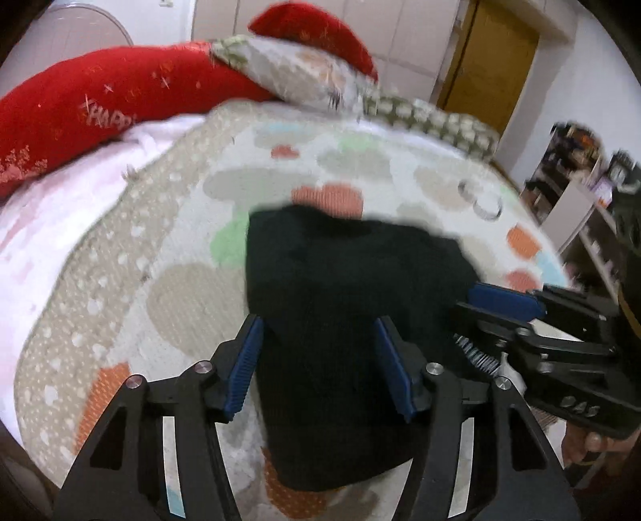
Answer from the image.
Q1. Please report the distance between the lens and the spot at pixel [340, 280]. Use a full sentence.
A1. The camera sees the spot at pixel [340, 280] at a depth of 15.7 cm.

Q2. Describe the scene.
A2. A piece of black fabric lies on a bed covered with a patterned spread, with black and blue gripper jaws in the foreground. Red and patterned pillows sit at the far end of the bed. A cluttered shelf stands against the white wall on the right.

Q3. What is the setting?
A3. It's a bedroom, with the work being done on a bed.

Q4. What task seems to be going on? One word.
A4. Folding

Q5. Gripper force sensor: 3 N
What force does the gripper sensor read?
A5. The gripper force sensor reads 3 N.

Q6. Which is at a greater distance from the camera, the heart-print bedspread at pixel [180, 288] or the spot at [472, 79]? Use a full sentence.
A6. Between the heart-print bedspread at pixel [180, 288] and the spot at [472, 79], the more distant from the lens is the spot at [472, 79].

